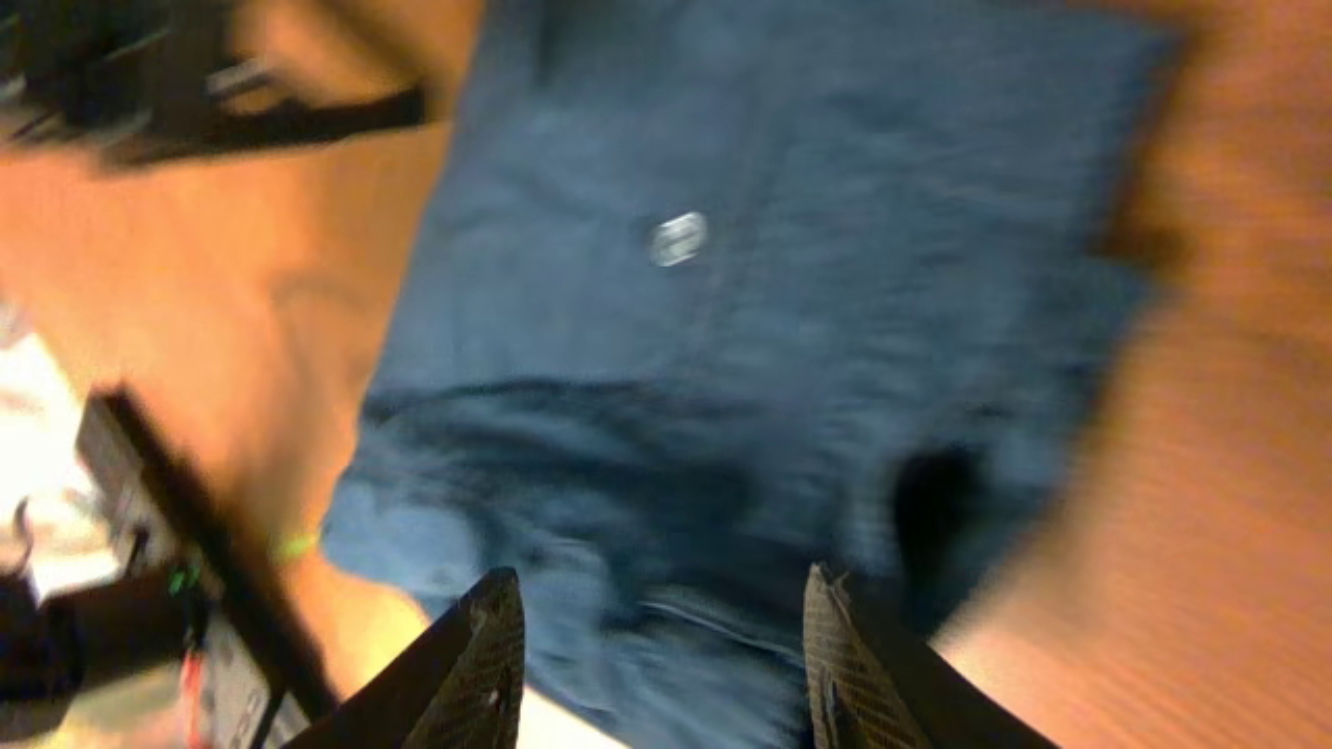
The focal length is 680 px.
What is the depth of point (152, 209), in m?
0.481
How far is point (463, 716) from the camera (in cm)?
7.2
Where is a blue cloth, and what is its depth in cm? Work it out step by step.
Location: (658, 433)
Edge pixels: (418, 237), (1068, 441)
Size in the image = sqrt((1068 - 418)^2 + (441 - 237)^2) = 681 px
Actual size: about 24.3 cm
Distance = focal length * actual size / size in the image = 680 * 24.3 / 681 = 24.3 cm
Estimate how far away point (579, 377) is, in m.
0.253
